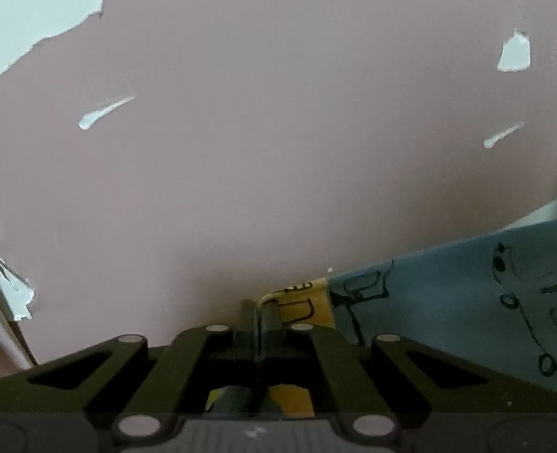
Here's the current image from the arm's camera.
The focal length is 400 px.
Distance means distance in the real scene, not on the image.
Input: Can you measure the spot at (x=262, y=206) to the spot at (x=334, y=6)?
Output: 0.10 meters
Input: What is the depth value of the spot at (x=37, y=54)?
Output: 0.14 meters
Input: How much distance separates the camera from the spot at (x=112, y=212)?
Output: 0.19 meters
